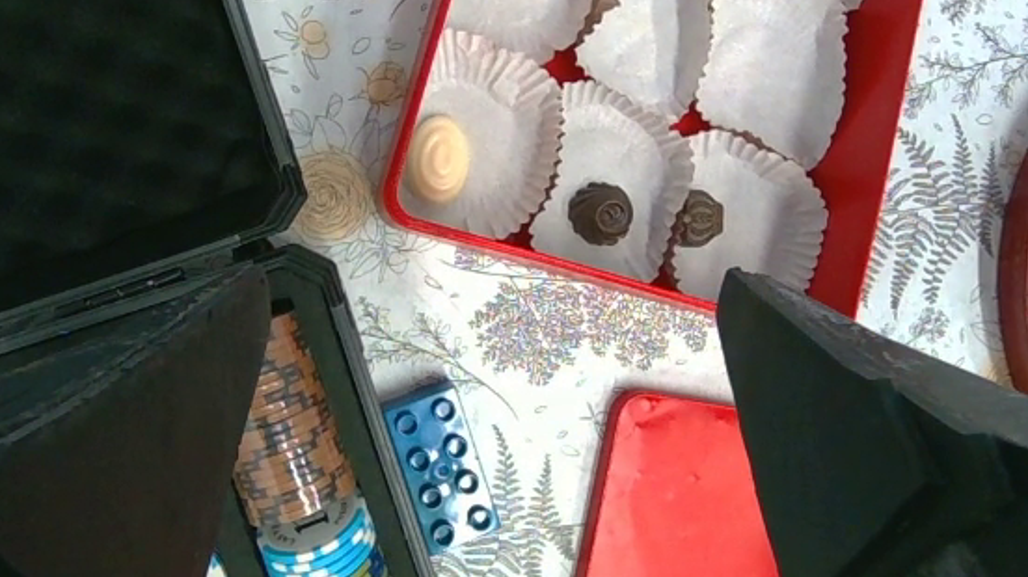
How wide is the dark brown chocolate located at (x=598, y=205), so I know how far to open the claw? I need it in metres.
0.028 metres
Compute the depth of the small blue brick located at (x=434, y=443) in camera coordinates. I need it in metres.
0.332 metres
